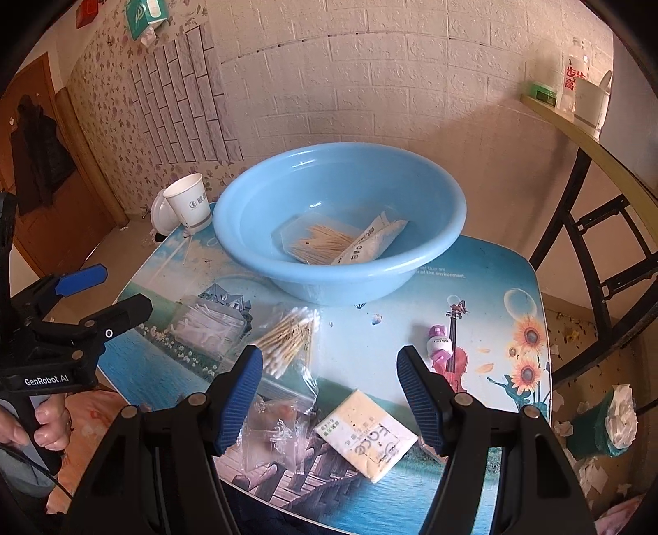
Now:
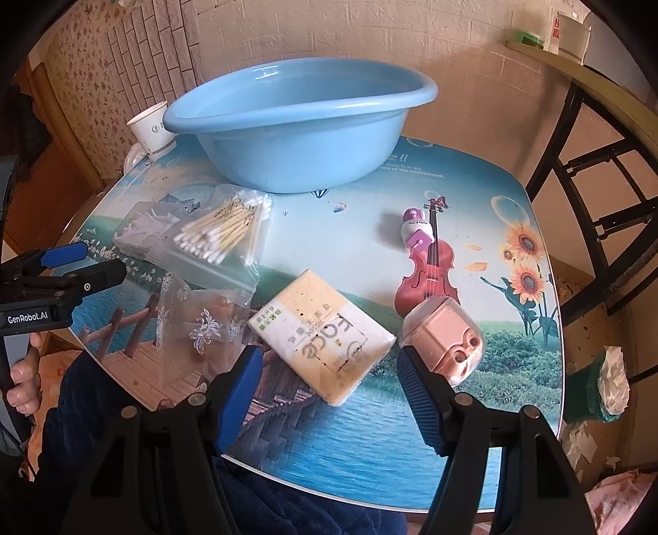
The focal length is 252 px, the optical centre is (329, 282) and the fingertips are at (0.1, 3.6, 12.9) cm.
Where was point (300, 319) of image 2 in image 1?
[353, 428]
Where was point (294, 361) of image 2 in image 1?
[348, 456]
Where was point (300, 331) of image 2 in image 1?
[353, 437]
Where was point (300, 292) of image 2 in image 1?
[352, 408]
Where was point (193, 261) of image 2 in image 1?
[265, 378]
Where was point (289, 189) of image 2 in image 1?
[334, 304]
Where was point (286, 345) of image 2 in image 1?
[343, 446]
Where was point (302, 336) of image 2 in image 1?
[355, 440]
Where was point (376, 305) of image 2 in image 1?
[403, 408]
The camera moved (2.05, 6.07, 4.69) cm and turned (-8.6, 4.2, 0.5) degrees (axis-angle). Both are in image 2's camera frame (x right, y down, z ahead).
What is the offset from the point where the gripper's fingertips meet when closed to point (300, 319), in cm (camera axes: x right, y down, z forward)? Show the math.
Same point in image 1: (353, 428)
Lens distortion: too large to triangulate
Estimated depth ≈ 12.6 cm
Right of the camera = (x - centre x) * depth / focal length = (300 - 329) * 12.6 / 252 = -1.4 cm
Down from the camera = (y - centre y) * depth / focal length = (319 - 282) * 12.6 / 252 = 1.8 cm
From the fingertips = (right, down, depth) - fingertips = (-1.4, 1.8, 12.6) - (0.1, 3.6, 12.9) = (-1.5, -1.8, -0.3) cm
Between the fingers? maybe
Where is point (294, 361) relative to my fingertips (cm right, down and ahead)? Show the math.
Same point in image 1: (348, 456)
Lens distortion: too large to triangulate
Estimated depth ≈ 11.6 cm
Right of the camera ≈ -1.7 cm
Down from the camera ≈ 3.8 cm
From the fingertips = (right, down, depth) - fingertips = (-1.7, 3.8, 11.6) - (0.1, 3.6, 12.9) = (-1.8, 0.2, -1.3) cm
Between the fingers? yes
